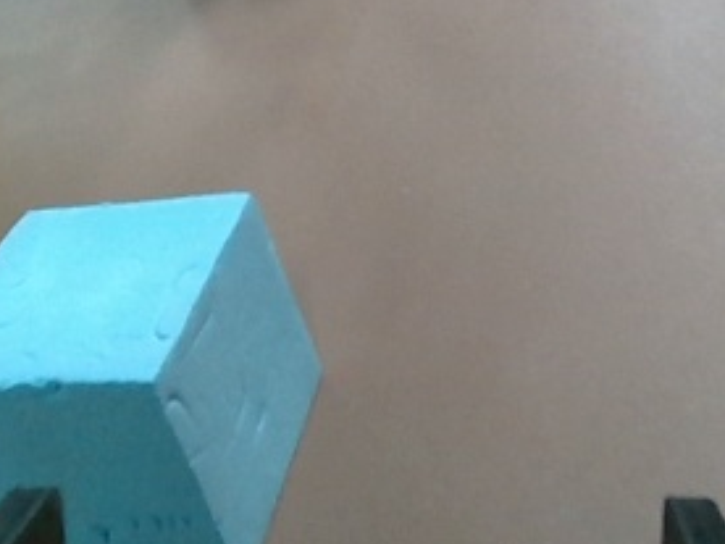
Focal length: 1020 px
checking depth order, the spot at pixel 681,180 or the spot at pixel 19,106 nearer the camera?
the spot at pixel 681,180
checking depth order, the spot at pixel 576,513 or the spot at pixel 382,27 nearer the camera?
the spot at pixel 576,513
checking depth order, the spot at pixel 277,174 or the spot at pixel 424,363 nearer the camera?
the spot at pixel 424,363
